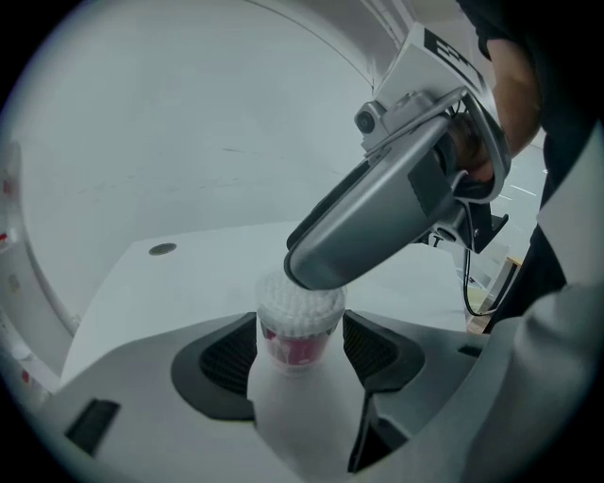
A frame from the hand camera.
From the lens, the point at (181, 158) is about 0.42 meters away.
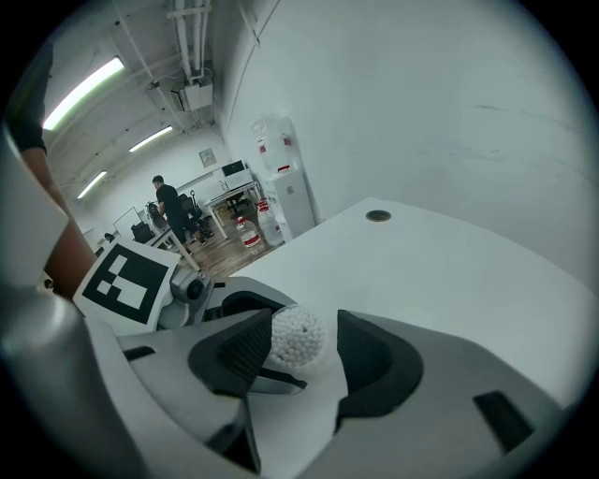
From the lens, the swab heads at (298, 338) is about 0.11 meters away.
